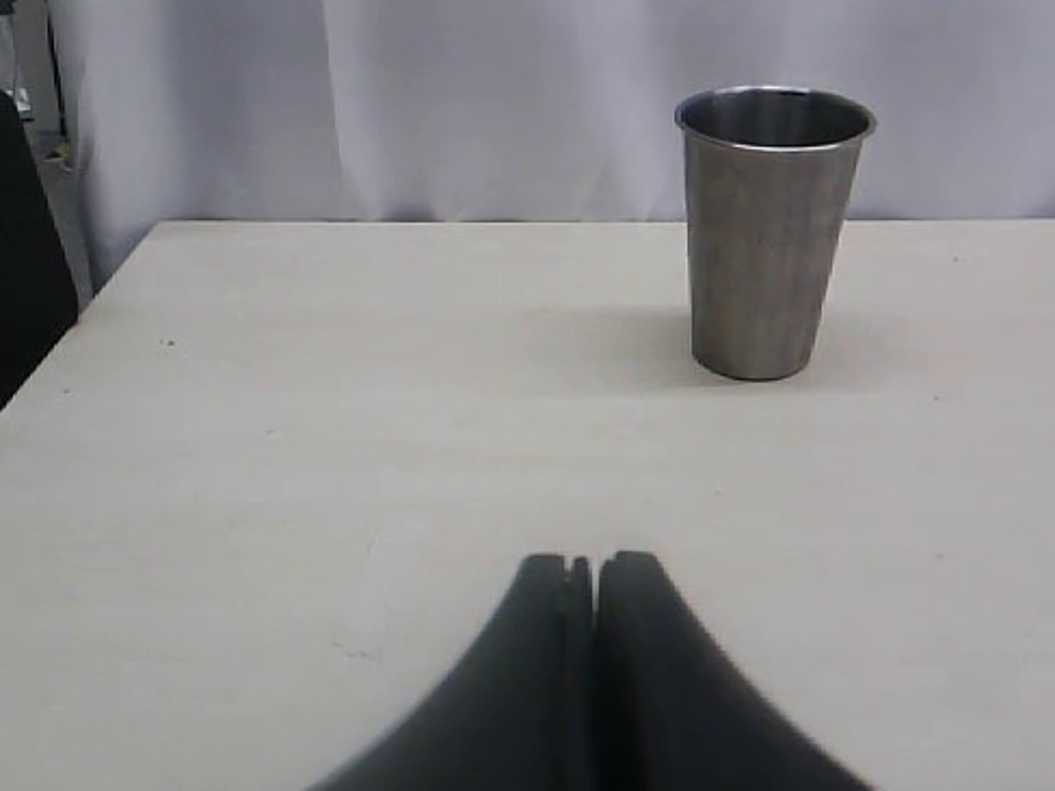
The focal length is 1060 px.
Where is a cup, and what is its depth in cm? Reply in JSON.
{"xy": [770, 150], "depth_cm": 44.1}
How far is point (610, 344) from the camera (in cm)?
54.9
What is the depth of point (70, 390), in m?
0.511
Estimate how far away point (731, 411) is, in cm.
49.5
